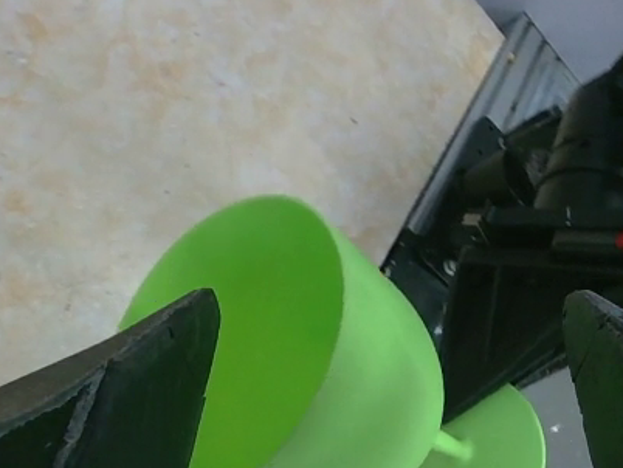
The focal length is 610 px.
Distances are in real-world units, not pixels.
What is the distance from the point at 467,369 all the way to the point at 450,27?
0.456 metres

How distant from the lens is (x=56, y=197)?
0.357m

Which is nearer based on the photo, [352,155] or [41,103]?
[41,103]

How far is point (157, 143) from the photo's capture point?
40.0 centimetres

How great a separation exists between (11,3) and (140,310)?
0.887 ft

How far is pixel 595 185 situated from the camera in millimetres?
281

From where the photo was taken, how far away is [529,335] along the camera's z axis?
266 millimetres

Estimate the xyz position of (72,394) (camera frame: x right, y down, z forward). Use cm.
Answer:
(-3.4, 2.3, 9.0)

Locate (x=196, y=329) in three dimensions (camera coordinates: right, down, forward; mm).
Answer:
(-25, 21, 138)

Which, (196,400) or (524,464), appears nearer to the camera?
(196,400)

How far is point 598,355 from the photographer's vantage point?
116mm

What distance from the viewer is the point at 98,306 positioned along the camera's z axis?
1.153 feet

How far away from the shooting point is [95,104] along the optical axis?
1.267ft

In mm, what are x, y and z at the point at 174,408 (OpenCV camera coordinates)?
(-27, 35, 125)

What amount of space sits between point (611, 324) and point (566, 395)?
487 mm

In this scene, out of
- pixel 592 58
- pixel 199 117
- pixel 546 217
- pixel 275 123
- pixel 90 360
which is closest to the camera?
pixel 90 360

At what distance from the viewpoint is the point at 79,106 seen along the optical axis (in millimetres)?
380

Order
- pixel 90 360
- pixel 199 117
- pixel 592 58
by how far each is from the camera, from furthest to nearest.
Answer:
pixel 592 58 → pixel 199 117 → pixel 90 360

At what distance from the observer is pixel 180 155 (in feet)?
1.335

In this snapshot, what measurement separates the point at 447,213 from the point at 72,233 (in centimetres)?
30.0

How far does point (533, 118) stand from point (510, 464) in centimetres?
27.5

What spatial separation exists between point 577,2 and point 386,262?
44.0 centimetres

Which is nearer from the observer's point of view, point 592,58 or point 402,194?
point 402,194
